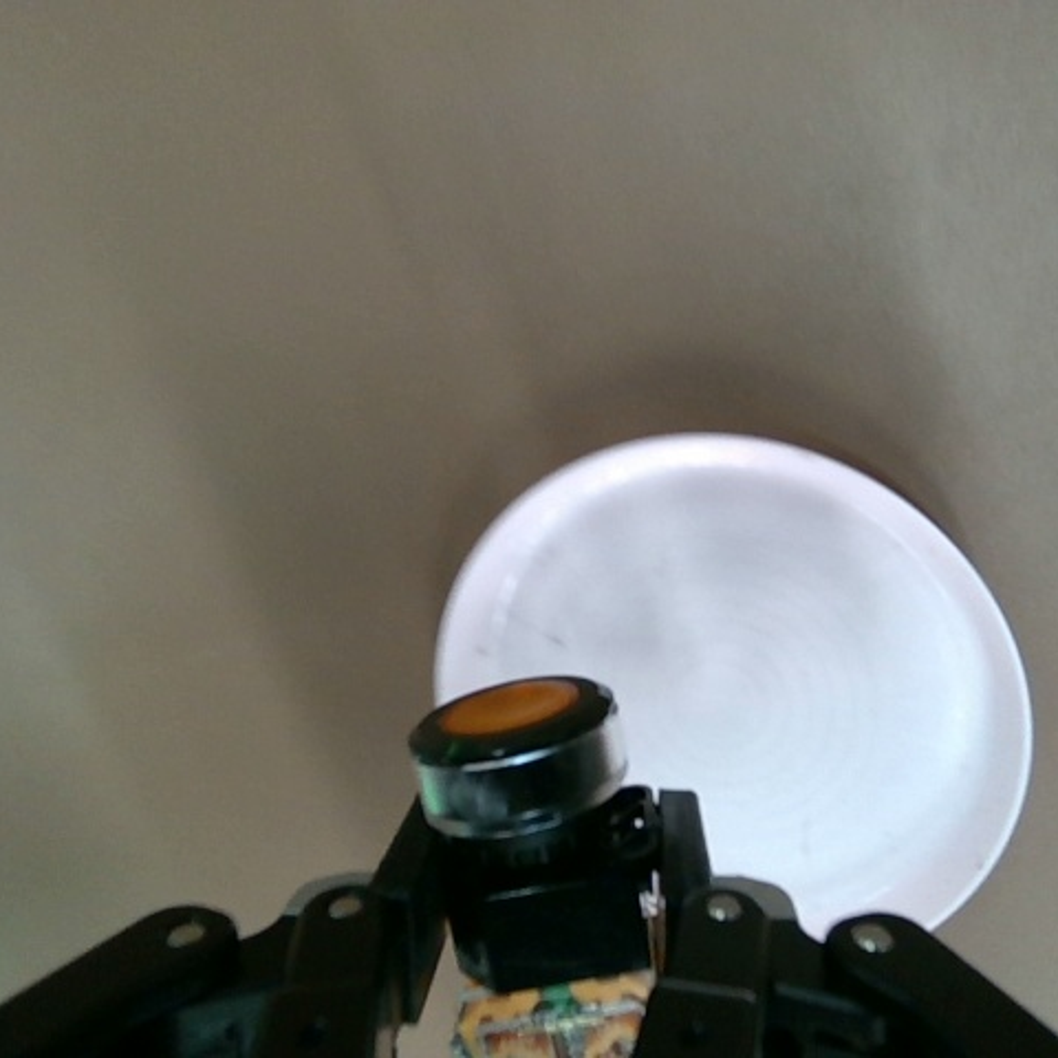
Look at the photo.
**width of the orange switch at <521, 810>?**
3.2 centimetres.

